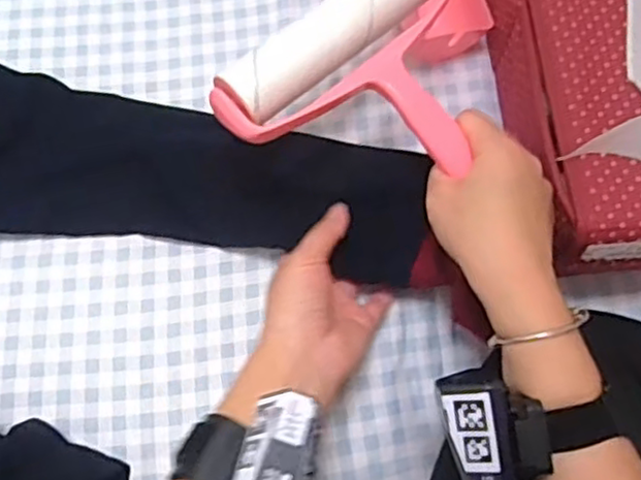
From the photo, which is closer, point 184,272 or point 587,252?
point 587,252

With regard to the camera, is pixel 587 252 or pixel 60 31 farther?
pixel 60 31

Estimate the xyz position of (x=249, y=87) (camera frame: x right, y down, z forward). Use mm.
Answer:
(-43, -94, 416)

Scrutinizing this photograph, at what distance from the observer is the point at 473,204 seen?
395 millimetres

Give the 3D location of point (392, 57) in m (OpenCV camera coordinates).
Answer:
(0.044, -0.114, 0.419)

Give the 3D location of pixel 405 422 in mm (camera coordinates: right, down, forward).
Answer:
(58, 122, 491)

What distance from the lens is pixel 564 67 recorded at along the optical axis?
43.9 cm

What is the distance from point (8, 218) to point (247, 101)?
22.0 centimetres

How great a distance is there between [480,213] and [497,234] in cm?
1.6

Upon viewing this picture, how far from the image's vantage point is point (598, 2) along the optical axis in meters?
0.45

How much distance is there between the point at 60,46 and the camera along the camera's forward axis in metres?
0.55

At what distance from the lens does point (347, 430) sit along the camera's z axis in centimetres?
48.6

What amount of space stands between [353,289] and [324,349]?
0.09 metres

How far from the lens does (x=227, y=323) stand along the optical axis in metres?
0.50

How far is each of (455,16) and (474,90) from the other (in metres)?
0.06

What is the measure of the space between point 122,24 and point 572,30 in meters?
0.35

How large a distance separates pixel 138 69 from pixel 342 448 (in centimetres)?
32.8

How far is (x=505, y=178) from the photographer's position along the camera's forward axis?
1.300ft

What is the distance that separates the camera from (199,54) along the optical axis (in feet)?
1.82

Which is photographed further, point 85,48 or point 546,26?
point 85,48

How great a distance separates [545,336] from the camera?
0.37 m
